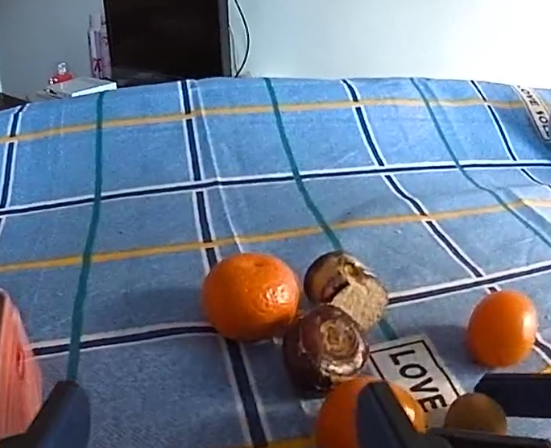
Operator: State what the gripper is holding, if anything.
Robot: Nothing appears to be held.
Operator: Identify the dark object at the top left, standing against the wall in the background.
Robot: It is a black, flat, rectangular panel that looks like a screen.
Operator: Please determine how far apart the small fruit at (477, 412) and the surface at (528, 310) are. [cm] Round it. Reply in plain English.
Robot: Looks like 7cm.
Operator: Need the farther of the surface at (195, 392) and the surface at (428, 49) from the camera. Reply in plain English.
Robot: The surface at (428, 49), by depth.
Operator: So how far away from us is the small fruit at (477, 412) in this picture in cm? Round it. Reply in plain English.
Robot: 17cm from the camera.
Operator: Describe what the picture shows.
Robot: Several orange and brown round fruit-like items lie on a blue plaid cloth, with dark gripper parts at the bottom edge and a black panel against a pale wall behind.
